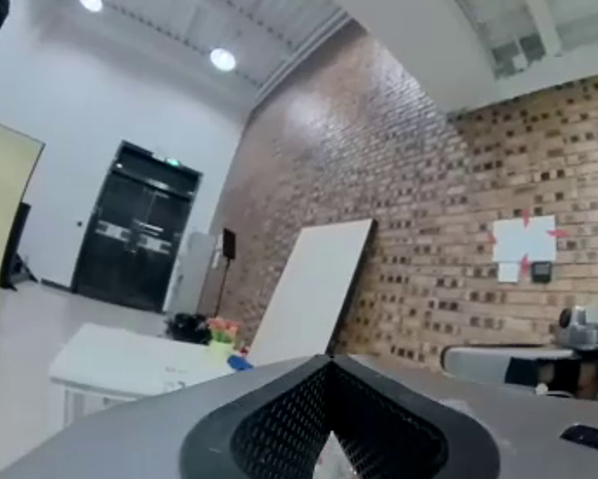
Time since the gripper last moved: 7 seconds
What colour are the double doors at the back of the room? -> Black
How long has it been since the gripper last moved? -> The gripper last moved 7 seconds ago.
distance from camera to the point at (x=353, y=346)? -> Approx. 1.69 m.
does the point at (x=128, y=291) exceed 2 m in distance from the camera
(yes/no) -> Yes.
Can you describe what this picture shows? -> It shows a tilted view of a high-ceilinged room with a brick wall, dark double doors, a white table and a large pale board, with part of a gripper at the bottom.
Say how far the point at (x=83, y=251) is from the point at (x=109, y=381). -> Approx. 5.35 m.
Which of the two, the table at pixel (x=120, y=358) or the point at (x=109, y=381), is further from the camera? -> The table at pixel (x=120, y=358).
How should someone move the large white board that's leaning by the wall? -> Hold both sides and keep it steady
